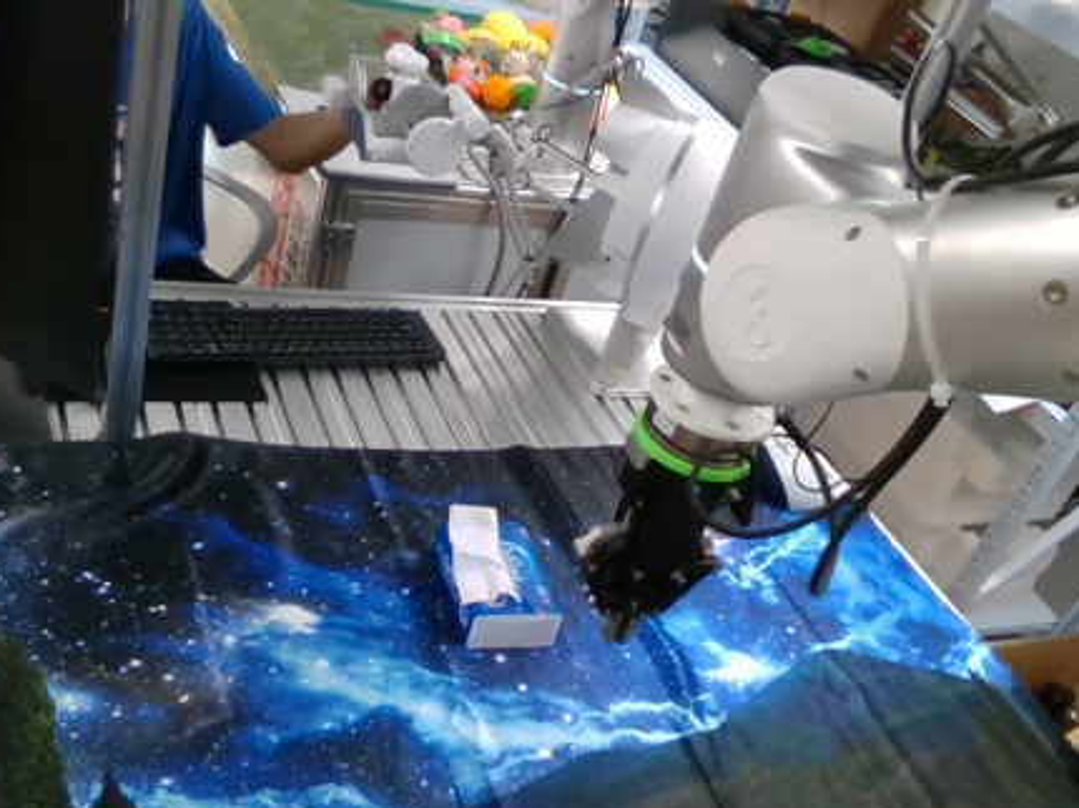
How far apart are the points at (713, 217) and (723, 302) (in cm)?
16.4
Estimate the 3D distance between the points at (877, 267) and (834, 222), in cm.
3.6
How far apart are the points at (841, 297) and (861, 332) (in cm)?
1.8
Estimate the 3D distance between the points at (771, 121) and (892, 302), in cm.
20.6
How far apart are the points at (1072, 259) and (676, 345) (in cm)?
33.5
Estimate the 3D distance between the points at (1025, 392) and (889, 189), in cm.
15.7
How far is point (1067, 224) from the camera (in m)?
0.437
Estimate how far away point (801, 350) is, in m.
0.534
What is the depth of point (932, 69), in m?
0.636
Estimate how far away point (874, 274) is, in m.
0.500
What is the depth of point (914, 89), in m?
0.626
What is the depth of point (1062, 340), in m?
0.443
